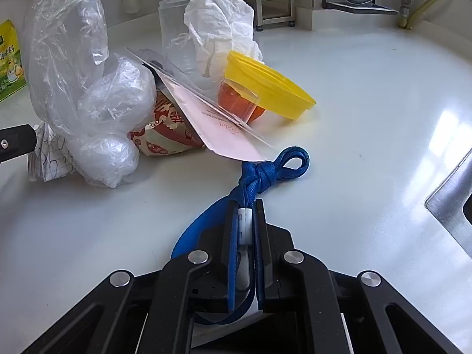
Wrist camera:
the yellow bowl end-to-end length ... 0.068 metres.
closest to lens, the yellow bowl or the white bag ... The yellow bowl.
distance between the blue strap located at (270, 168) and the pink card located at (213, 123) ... 0.047 metres.
